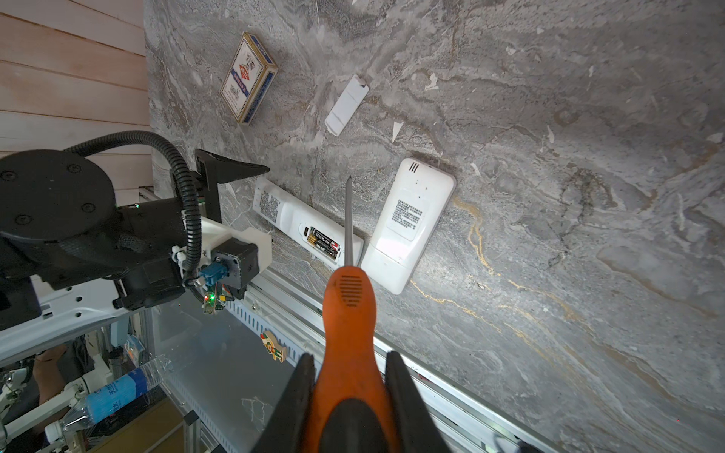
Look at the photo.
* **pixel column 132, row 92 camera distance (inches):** 21.8
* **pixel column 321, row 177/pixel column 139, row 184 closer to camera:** pixel column 321, row 177
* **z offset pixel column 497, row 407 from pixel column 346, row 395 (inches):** 7.0
